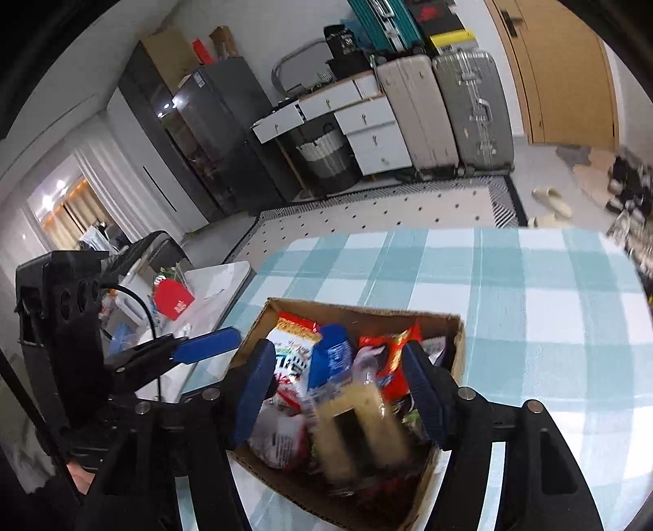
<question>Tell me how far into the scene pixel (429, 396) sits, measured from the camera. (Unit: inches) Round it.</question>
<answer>3</answer>
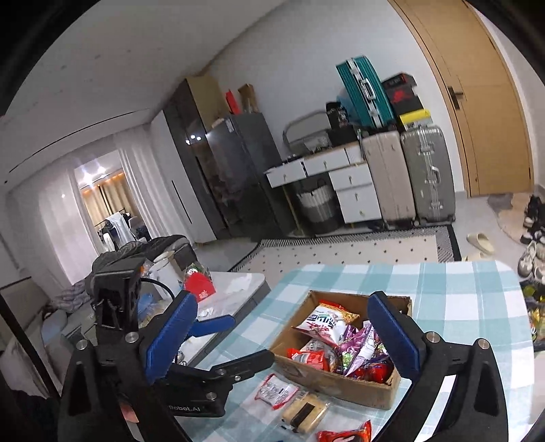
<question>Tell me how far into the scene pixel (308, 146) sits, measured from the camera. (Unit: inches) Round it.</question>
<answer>80</answer>
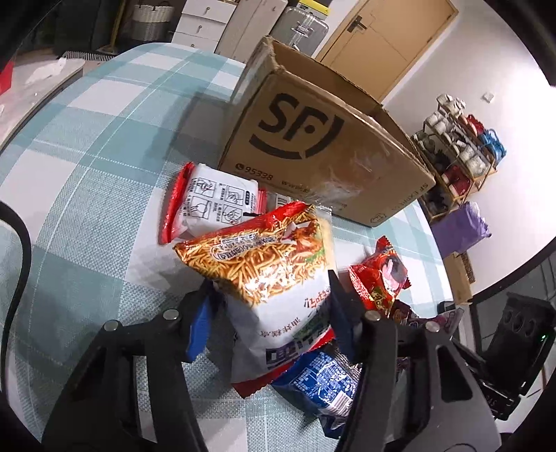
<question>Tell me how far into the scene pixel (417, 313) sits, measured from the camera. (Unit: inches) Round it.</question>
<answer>8</answer>
